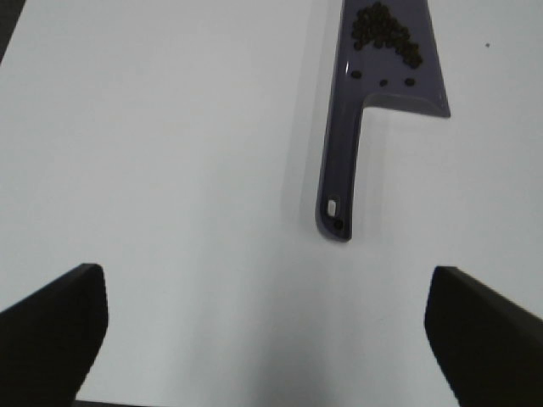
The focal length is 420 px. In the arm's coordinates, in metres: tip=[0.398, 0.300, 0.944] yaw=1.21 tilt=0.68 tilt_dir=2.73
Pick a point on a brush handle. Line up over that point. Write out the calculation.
Brush handle: pixel (338, 170)
Spot straight below the gripper: (250, 311)
Gap right in the picture ≈ 0.074 m
Gap up in the picture ≈ 0.120 m
Picture right, in the arm's axes = (cos(yaw), sin(yaw)) = (cos(1.21), sin(1.21)) = (0.353, 0.936)
Picture up, in the arm's axes = (-sin(yaw), cos(yaw)) = (-0.936, 0.353)
Move = gap right × picture right + gap up × picture up = 0.074 × (0.353, 0.936) + 0.120 × (-0.936, 0.353) = (-0.086, 0.112) m
New position = tip + move = (0.398, 0.300) + (-0.086, 0.112) = (0.312, 0.412) m
Length of the move = √((-0.086)² + 0.112²) = 0.141 m
Already lined up (within 0.02 m)? 0.141 ≥ 0.02, so no
